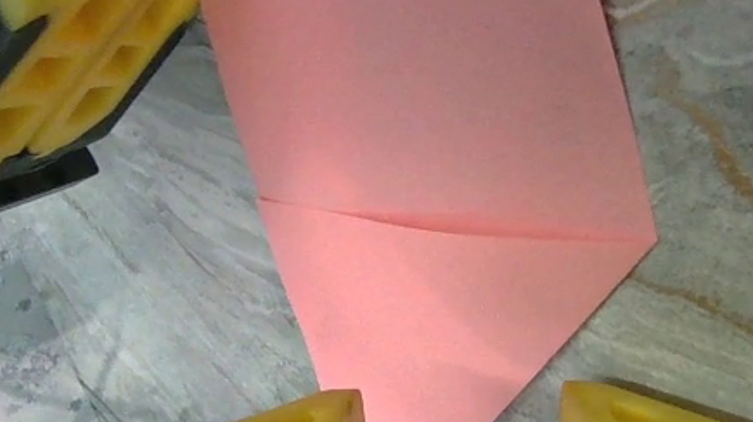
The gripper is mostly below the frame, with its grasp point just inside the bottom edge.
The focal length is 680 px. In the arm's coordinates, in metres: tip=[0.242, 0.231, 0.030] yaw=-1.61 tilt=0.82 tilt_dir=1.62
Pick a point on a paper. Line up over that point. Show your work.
Paper: at (402, 4)
Spot straight below the gripper: (537, 358)
Offset right in the image ~ -0.024 m
Offset up in the image ~ 0.050 m
Image right, in the arm's axes = (cos(yaw), sin(yaw)) = (cos(-1.61), sin(-1.61)) = (-0.039, -0.999)
Image up, in the arm's axes = (-sin(yaw), cos(yaw)) = (0.999, -0.039)
Move = offset right * image right + offset up * image up = -0.024 * (-0.039, -0.999) + 0.050 * (0.999, -0.039) = (0.051, 0.022) m
Goal = tip + move = (0.242, 0.231) + (0.051, 0.022) = (0.293, 0.253) m
Distance to move = sqrt(0.051**2 + 0.022**2) = 0.056 m
Lined up before moving (within 0.02 m)? 0.056 >= 0.02, so no
